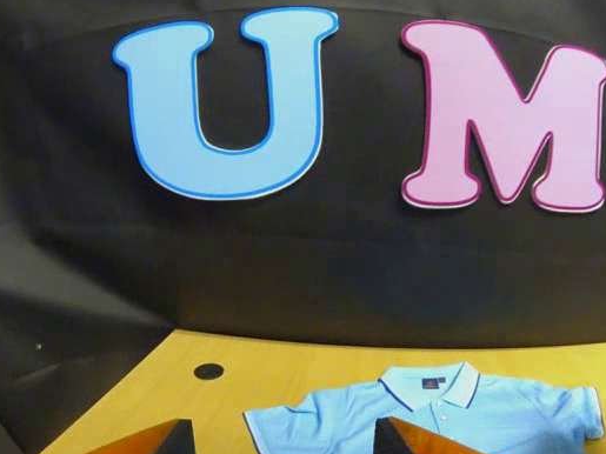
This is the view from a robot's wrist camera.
Point (524, 256) has a depth from the camera of 53 centimeters.
In camera coordinates, point (378, 254) has a depth of 56 centimeters.
The photo places point (424, 281) at a depth of 58 centimeters.
Point (472, 194) has a depth from the camera of 50 centimeters.
The camera sees point (245, 137) at a depth of 52 centimeters.
Point (14, 399) appears at a camera distance of 52 centimeters.
Point (245, 137) and point (472, 194) sit about 33 centimeters from each other.
The photo places point (215, 34) at a depth of 48 centimeters.
